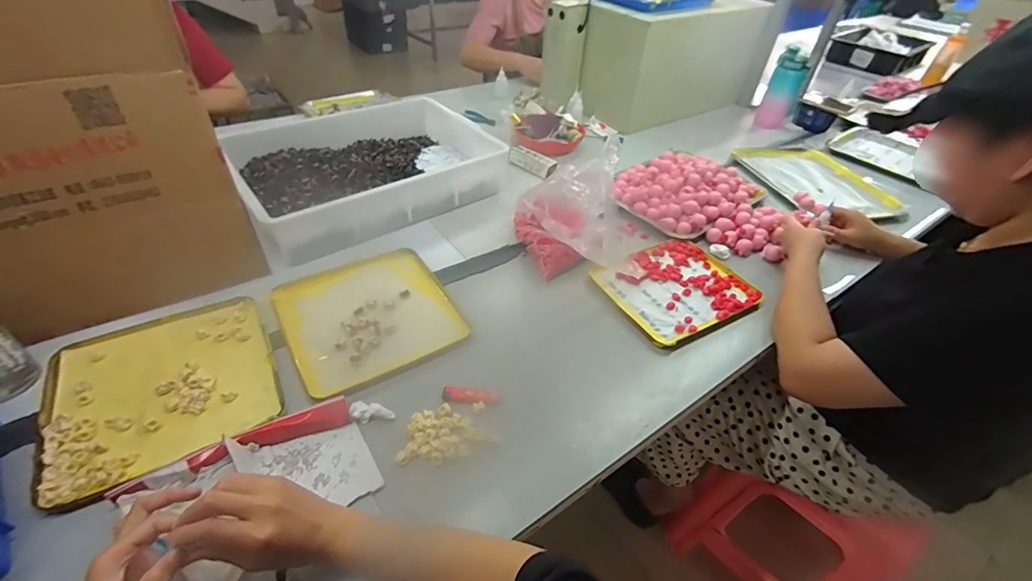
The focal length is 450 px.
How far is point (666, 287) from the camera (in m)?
0.770
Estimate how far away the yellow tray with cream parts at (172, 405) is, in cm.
56.6
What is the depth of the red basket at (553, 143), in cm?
117.3
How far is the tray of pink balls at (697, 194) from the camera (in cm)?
99.0
